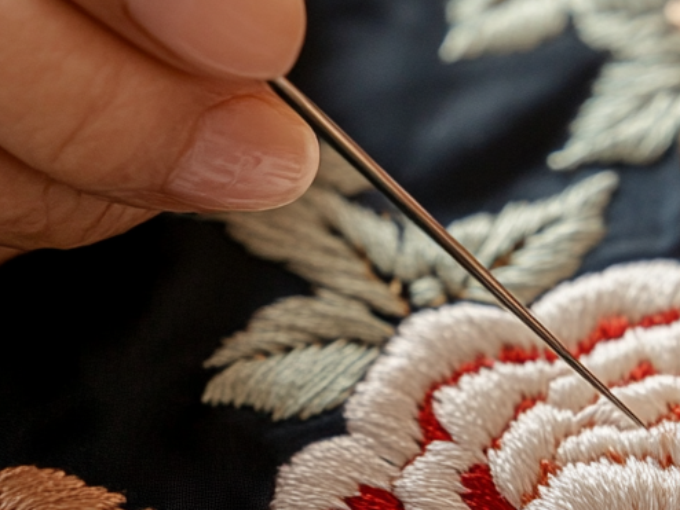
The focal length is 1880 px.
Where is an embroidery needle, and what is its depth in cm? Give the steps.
Location: (437, 233)
Endpoints: (275, 77), (644, 426)
Span in the image = √((644 - 275)² + (426 - 77)²) = 508 px
Real span ≈ 4.4 cm
Distance from the camera = focal length × real span / span in the image = 1880 × 4.4 / 508 = 16.3 cm
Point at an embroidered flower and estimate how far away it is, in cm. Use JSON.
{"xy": [625, 505], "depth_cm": 15.7}
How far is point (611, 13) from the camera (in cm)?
19.8
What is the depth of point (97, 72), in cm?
15.3
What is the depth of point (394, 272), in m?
0.174
